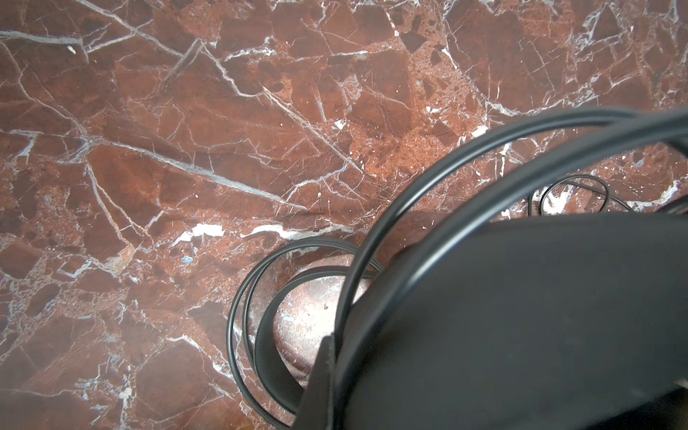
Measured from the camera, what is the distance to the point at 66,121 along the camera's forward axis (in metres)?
0.248

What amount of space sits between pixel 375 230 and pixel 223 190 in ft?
0.757

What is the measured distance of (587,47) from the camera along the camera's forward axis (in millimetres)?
313

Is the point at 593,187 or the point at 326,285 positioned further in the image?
the point at 593,187

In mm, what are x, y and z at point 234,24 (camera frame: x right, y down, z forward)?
(-118, -194, 263)

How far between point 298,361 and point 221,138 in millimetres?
252

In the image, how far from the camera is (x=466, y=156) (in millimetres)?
77

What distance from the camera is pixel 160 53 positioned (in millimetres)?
256

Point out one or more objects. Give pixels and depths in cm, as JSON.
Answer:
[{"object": "headband", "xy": [418, 188], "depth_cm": 8.3}]

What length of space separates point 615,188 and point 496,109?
198 millimetres

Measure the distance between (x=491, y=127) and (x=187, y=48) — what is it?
360 millimetres

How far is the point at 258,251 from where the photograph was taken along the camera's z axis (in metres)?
0.273

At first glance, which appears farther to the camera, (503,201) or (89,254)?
(89,254)

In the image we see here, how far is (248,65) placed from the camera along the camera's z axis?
266mm

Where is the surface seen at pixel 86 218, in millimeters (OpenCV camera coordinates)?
(-268, 4, 252)

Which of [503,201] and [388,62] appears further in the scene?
[388,62]

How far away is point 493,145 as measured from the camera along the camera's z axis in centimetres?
7.5

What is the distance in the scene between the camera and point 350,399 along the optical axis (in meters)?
0.066
